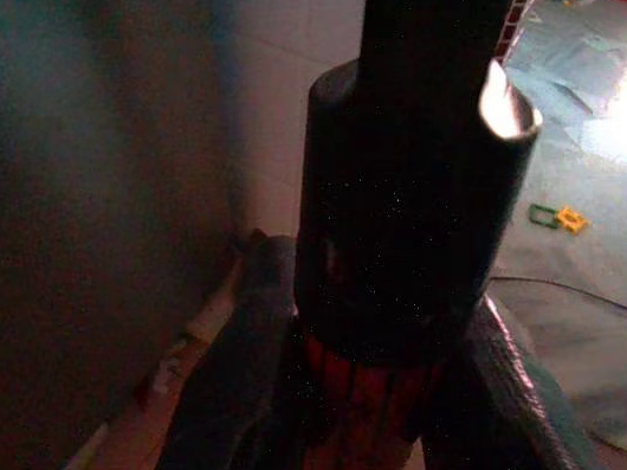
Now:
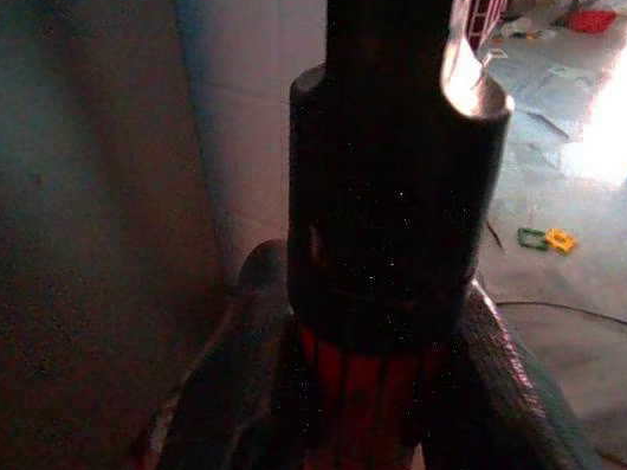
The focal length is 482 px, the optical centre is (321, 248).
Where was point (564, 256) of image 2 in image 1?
[573, 236]
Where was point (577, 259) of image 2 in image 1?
[586, 241]
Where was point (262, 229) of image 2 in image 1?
[276, 186]
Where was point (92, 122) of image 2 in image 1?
[115, 69]
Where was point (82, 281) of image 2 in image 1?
[97, 229]
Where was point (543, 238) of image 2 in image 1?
[554, 216]
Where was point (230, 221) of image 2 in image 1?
[243, 175]
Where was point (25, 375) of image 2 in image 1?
[39, 317]
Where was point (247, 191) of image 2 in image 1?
[264, 146]
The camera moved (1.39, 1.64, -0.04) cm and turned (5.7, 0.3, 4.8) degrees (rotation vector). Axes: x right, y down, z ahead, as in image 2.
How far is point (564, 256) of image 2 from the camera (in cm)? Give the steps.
In image 1: (573, 236)
Lens distortion: small
Without the rotation = (573, 236) rotated by (-5.7, -0.3, -4.8) degrees = (570, 263)
Parallax in y = 263 - 256 = 7 px, too small to triangulate
Estimated depth ~ 117.1 cm
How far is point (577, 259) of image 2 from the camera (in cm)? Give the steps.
In image 1: (586, 241)
Lens distortion: small
Without the rotation = (586, 241) rotated by (-5.7, -0.3, -4.8) degrees = (584, 267)
Parallax in y = 267 - 259 = 8 px, too small to triangulate
Estimated depth ~ 116.1 cm
